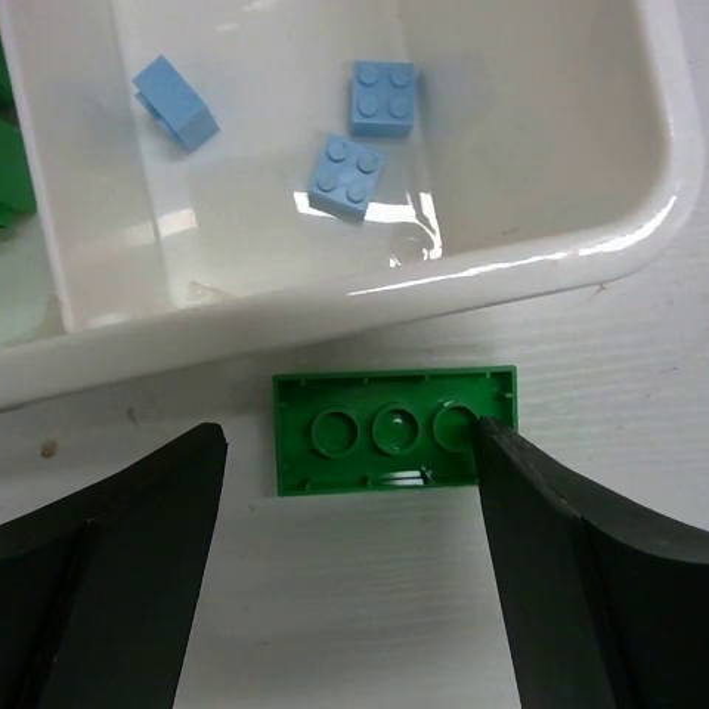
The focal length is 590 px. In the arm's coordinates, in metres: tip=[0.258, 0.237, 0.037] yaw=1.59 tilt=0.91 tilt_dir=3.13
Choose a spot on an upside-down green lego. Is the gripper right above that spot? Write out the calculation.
Upside-down green lego: at (395, 429)
Spot straight below the gripper: (348, 433)
Offset right in the image: about 0.012 m
Offset up in the image: about 0.001 m
Image right, in the arm's axes = (cos(yaw), sin(yaw)) = (cos(1.59), sin(1.59)) = (-0.019, 1.000)
Image up, in the arm's axes = (-sin(yaw), cos(yaw)) = (-1.000, -0.019)
Move = offset right * image right + offset up * image up = 0.012 * (-0.019, 1.000) + 0.001 * (-1.000, -0.019) = (-0.001, 0.012) m
Goal = tip + move = (0.258, 0.237) + (-0.001, 0.012) = (0.257, 0.249) m
Length of the move = sqrt((-0.001)^2 + 0.012^2) = 0.012 m
Lined up (within 0.02 m)? 0.012 < 0.02, so yes
